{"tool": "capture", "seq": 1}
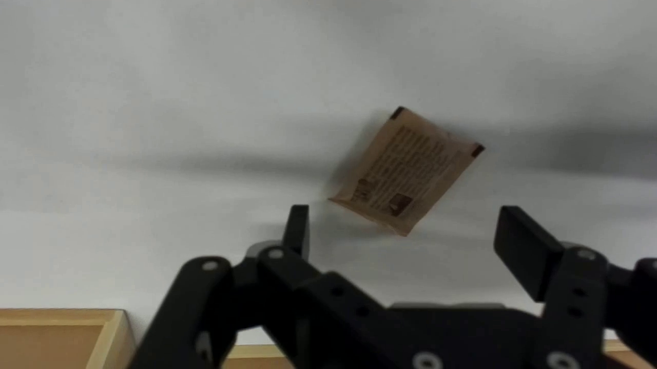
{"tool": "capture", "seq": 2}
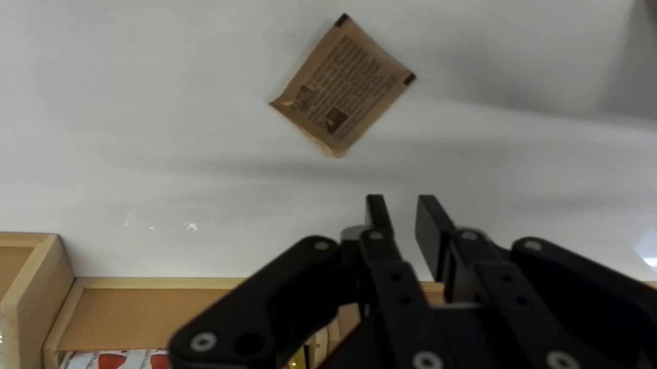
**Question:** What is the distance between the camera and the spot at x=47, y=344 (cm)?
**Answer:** About 21.4cm

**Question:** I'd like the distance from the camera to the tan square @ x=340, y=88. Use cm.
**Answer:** About 19.1cm

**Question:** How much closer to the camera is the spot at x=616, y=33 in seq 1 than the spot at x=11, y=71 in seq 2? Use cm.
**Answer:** 2.2cm

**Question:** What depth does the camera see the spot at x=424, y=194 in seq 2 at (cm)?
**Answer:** About 24.4cm

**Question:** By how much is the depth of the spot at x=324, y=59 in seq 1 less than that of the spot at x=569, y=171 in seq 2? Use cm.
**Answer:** 10.7cm

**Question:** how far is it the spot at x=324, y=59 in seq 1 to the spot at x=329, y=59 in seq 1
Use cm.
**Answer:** About 0.2cm

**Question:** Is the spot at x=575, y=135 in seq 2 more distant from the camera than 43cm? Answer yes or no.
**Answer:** No

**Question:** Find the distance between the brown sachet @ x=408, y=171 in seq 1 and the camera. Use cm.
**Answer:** About 17.6cm

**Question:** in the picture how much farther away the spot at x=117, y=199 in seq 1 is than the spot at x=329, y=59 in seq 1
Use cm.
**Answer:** About 3.0cm

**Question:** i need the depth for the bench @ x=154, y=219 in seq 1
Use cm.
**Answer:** About 18.0cm

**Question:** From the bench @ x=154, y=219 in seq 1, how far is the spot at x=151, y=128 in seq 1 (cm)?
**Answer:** About 5.0cm

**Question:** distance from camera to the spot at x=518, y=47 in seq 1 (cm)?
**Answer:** About 14.5cm

